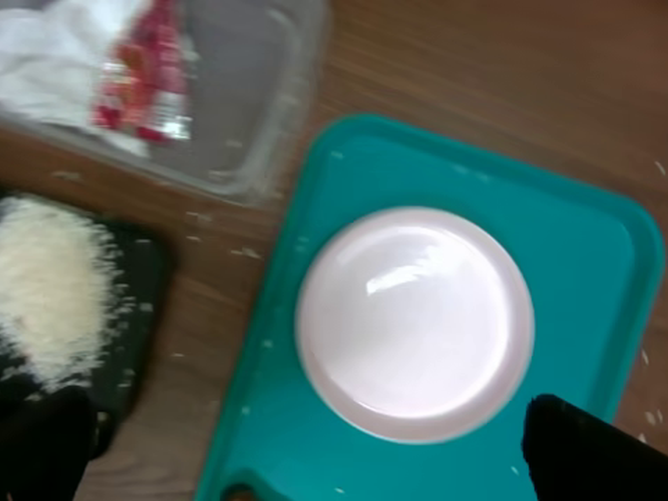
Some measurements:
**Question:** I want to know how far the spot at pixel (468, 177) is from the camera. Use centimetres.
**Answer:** 38.7 cm.

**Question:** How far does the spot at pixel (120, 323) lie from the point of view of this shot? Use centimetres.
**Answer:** 37.1 cm.

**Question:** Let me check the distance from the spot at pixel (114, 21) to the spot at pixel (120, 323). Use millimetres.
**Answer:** 245 mm.

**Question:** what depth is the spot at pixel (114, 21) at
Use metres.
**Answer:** 0.348 m.

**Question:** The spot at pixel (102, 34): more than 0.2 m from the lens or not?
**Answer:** Yes.

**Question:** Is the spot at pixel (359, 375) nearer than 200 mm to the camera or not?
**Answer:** No.

